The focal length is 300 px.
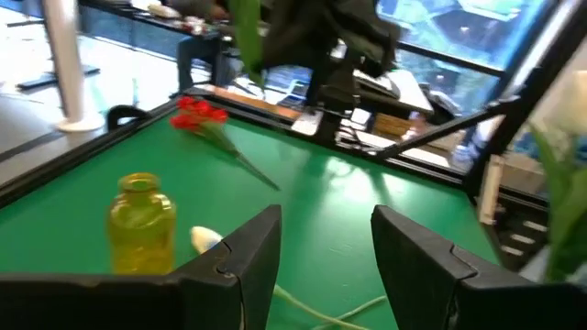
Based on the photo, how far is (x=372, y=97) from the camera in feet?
3.264

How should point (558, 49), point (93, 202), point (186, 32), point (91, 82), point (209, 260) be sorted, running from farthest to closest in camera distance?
point (91, 82) > point (186, 32) > point (558, 49) > point (93, 202) > point (209, 260)

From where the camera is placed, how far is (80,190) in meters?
0.426

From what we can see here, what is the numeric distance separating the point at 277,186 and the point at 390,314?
0.914ft

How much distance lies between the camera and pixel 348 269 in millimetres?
425

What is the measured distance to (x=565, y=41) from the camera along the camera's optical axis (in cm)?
53.1

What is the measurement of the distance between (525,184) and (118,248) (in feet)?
2.858

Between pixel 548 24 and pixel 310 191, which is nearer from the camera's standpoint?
pixel 310 191

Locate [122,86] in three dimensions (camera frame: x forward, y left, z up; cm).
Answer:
(278.9, 164.5, 77.2)

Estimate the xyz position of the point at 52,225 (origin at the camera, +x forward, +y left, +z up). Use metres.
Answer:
(0.367, 0.305, -0.073)

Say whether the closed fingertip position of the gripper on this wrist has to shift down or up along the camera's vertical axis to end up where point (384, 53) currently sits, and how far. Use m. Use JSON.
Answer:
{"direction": "up", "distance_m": 0.119}

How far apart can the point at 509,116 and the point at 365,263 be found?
45.3 centimetres

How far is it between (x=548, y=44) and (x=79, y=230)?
32.62 inches

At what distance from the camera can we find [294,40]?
0.858ft

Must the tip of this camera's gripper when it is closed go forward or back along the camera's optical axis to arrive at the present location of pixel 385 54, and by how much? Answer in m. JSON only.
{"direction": "forward", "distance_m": 0.147}

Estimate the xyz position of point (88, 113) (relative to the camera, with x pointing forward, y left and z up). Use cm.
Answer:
(221.0, 156.1, 41.3)

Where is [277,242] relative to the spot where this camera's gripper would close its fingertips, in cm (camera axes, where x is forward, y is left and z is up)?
(-1.4, 1.6, -0.5)

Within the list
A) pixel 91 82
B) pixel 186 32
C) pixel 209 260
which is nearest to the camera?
pixel 209 260

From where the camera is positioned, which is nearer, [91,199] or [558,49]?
[91,199]

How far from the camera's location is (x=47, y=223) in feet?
1.211

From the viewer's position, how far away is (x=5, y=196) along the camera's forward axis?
0.376 meters

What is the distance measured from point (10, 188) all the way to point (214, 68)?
7.058 feet

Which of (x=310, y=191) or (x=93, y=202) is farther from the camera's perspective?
(x=310, y=191)

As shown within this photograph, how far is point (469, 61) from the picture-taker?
123.66 inches

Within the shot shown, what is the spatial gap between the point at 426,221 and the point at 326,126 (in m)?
0.313

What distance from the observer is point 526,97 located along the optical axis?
0.585m

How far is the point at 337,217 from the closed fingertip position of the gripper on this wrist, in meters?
0.418
